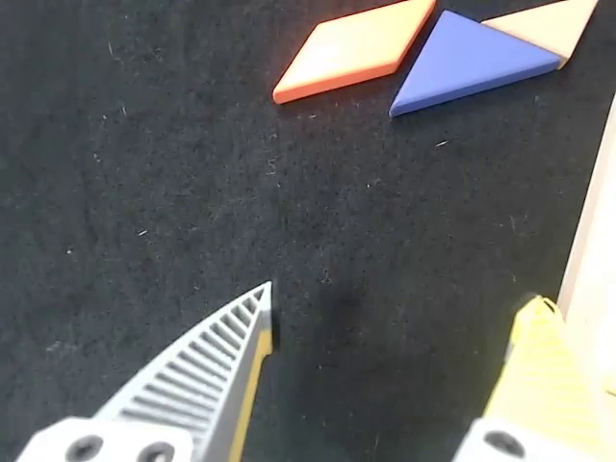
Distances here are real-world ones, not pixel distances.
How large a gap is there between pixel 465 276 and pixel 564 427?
71 millimetres

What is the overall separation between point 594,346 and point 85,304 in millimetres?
170

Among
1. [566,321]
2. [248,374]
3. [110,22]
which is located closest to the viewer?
[248,374]

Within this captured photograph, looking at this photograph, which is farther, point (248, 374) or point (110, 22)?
point (110, 22)

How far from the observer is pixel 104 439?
0.07 m

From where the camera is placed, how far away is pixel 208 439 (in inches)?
3.07

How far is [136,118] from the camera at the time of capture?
172mm

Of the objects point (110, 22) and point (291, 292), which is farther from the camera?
point (110, 22)

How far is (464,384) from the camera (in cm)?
14.2

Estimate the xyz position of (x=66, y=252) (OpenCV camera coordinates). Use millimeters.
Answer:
(-83, 10, 159)

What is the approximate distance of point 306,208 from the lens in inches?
6.26

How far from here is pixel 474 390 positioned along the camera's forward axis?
14.1 centimetres

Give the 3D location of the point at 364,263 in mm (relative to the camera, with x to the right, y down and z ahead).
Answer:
(23, 13, 153)

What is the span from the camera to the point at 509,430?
75mm

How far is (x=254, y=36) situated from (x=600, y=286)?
157 millimetres

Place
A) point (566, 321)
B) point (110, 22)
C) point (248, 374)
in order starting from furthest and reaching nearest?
point (110, 22) → point (566, 321) → point (248, 374)

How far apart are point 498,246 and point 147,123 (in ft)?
0.45

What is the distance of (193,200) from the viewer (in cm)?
16.2

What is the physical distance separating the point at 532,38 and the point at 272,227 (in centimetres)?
12.1

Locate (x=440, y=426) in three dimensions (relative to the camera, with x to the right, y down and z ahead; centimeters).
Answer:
(4.5, 6.3, 13.9)

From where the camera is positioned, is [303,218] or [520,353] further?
[303,218]

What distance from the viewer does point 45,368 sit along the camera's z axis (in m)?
0.15
